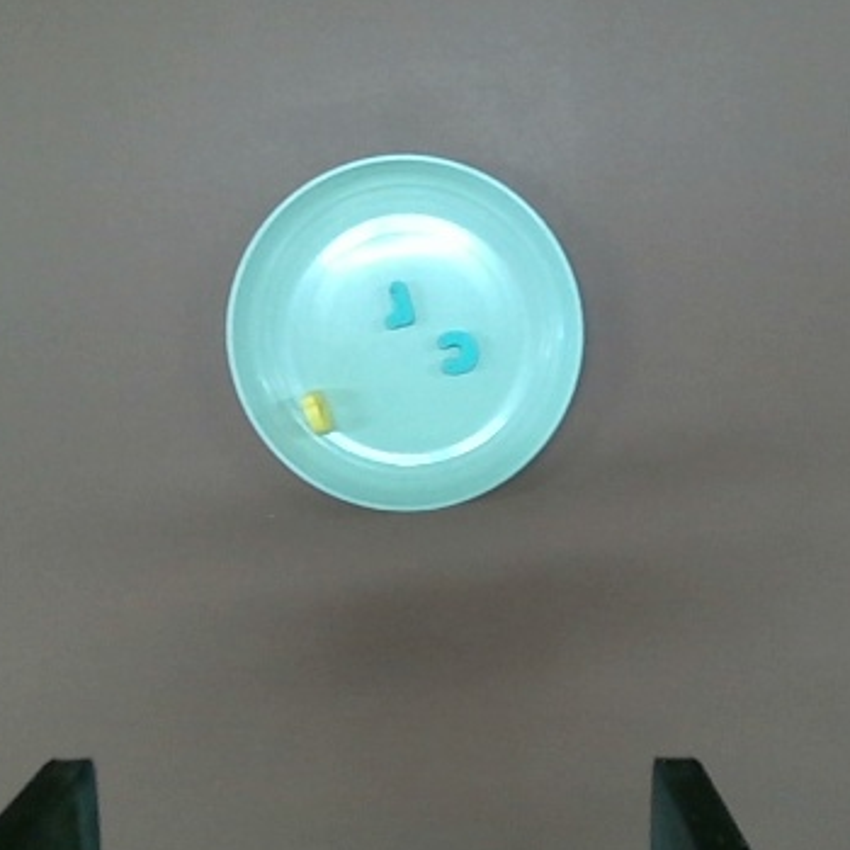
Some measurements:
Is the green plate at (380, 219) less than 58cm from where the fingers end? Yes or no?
Yes
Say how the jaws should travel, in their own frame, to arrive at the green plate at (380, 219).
2.3cm to the left, 14.4cm up and 38.1cm forward
